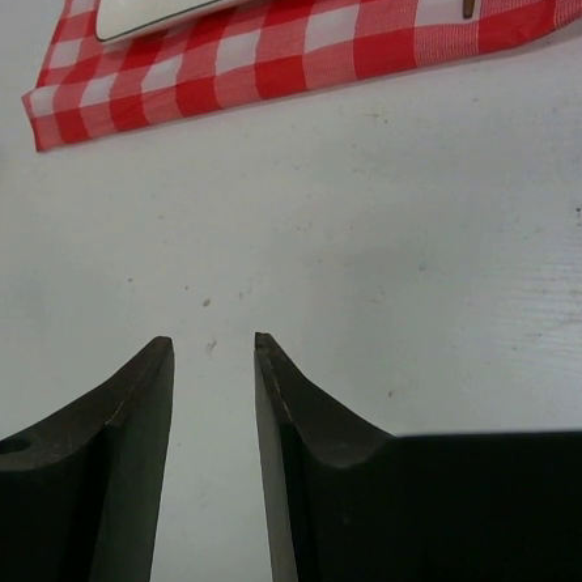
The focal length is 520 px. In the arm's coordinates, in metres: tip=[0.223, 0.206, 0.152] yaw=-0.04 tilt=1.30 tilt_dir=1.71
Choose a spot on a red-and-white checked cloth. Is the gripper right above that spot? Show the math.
Red-and-white checked cloth: pixel (383, 18)
Spot straight below the gripper: (371, 399)
Error right in the picture ≈ 0.040 m
Error up in the picture ≈ 0.198 m
Picture right, in the arm's axes = (cos(yaw), sin(yaw)) = (cos(-0.04), sin(-0.04)) = (0.999, -0.040)
Picture up, in the arm's axes = (-sin(yaw), cos(yaw)) = (0.040, 0.999)
Move = error right × picture right + error up × picture up = 0.040 × (0.999, -0.040) + 0.198 × (0.040, 0.999) = (0.048, 0.196) m
New position = tip + move = (0.223, 0.206) + (0.048, 0.196) = (0.271, 0.402) m
Length of the move = √(0.048² + 0.196²) = 0.202 m
Lined up (within 0.02 m)? 0.202 ≥ 0.02, so no
